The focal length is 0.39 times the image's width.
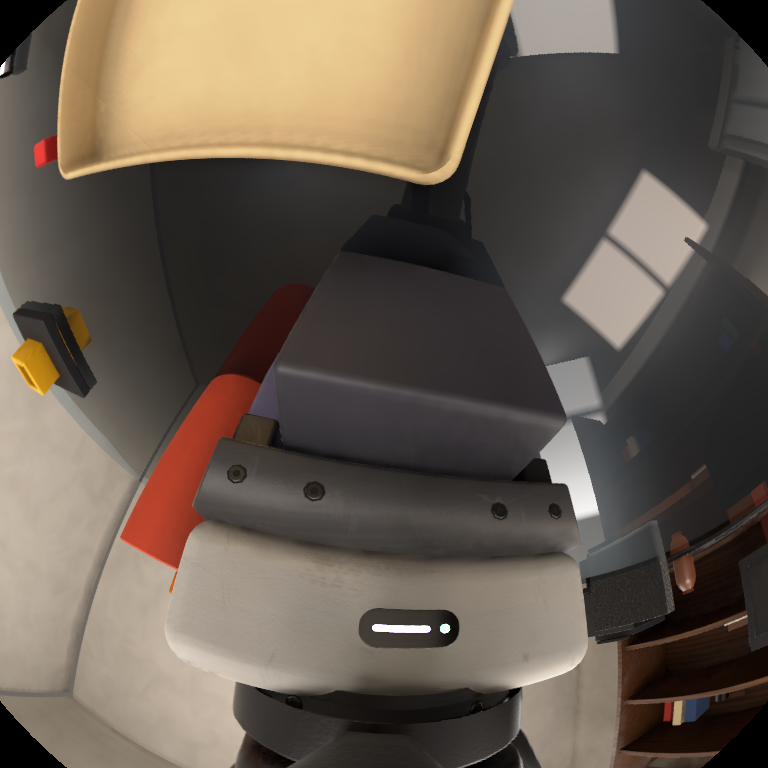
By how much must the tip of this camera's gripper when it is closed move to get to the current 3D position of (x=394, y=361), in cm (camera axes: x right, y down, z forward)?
(-0.4, 0.1, -7.4)

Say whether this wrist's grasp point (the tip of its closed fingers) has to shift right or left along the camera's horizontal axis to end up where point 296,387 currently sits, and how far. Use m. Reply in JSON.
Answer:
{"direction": "left", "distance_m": 0.022}

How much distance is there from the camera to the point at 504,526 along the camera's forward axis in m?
0.061

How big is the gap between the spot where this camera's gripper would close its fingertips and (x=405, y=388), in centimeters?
7.8

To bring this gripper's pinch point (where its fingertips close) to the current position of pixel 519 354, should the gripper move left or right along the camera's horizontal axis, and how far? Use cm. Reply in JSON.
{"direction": "right", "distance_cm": 2.7}

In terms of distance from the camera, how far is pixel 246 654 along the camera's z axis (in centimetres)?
3.3

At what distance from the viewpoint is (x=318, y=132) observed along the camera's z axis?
0.218 ft

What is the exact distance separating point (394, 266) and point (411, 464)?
0.061m

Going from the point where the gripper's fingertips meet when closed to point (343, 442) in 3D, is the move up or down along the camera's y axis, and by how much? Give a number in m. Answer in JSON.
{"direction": "down", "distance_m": 0.018}

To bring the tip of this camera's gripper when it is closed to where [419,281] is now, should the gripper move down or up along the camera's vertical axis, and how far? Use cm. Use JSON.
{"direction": "up", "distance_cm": 2.6}

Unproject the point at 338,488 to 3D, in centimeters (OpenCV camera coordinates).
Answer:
(-1.0, 2.3, 6.2)

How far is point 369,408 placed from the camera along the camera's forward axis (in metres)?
0.057

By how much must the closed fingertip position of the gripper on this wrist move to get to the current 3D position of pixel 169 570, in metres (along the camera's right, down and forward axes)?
(-2.215, 1.926, 1.977)

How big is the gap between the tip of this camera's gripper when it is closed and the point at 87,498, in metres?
3.710

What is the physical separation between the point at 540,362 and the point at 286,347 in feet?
0.195

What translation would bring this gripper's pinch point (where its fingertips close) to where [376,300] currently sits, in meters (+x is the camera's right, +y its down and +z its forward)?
(-0.008, -0.016, -0.058)

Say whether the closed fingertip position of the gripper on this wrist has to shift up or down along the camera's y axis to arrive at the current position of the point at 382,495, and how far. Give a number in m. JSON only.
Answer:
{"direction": "down", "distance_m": 0.029}

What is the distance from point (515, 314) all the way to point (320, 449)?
6.8 cm

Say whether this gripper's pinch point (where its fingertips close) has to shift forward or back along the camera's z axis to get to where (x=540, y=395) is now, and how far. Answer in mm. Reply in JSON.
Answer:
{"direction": "back", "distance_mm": 72}

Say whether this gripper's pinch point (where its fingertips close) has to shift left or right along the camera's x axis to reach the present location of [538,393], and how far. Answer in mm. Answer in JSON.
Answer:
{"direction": "right", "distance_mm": 28}
